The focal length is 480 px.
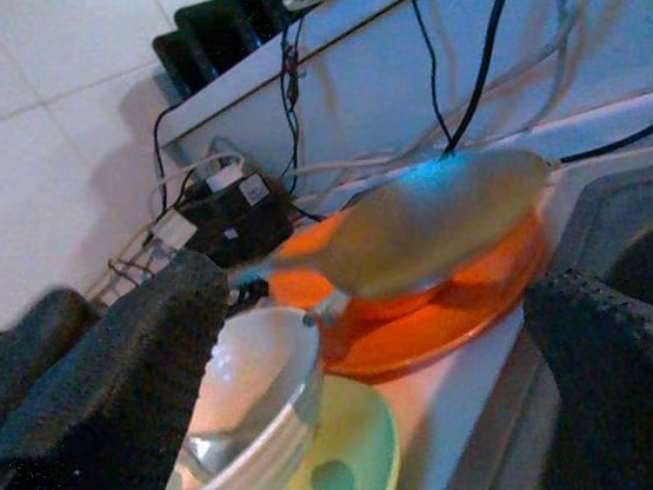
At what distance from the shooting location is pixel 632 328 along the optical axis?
69 mm

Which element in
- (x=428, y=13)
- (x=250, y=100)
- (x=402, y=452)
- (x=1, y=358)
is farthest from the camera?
(x=250, y=100)

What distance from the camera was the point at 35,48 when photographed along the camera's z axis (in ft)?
2.292

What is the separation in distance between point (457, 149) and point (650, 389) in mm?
450

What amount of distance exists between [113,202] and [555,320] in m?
0.751

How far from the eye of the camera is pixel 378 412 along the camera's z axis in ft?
0.826

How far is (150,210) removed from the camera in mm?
770

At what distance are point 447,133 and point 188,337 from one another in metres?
0.419

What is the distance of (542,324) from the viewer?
0.095m

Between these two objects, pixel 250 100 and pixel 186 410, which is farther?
pixel 250 100

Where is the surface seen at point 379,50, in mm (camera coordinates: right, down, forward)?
(53, -197, 473)

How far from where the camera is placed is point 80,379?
2.43 inches

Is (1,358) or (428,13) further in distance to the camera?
(428,13)

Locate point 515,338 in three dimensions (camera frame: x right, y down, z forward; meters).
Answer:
(0.109, 0.054, 0.267)

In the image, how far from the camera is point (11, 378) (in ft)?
0.528

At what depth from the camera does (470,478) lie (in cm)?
20.2

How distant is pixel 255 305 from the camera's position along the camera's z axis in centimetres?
51.1

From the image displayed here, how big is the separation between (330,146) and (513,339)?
0.386 meters

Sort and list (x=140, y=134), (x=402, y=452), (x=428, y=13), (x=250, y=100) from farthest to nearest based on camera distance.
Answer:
(x=140, y=134), (x=250, y=100), (x=428, y=13), (x=402, y=452)

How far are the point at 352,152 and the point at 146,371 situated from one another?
1.730 ft

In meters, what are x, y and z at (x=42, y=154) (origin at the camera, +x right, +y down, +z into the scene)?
(-0.407, -0.129, 0.687)

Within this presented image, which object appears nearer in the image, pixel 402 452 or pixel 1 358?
pixel 1 358

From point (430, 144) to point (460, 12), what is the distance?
0.134 metres
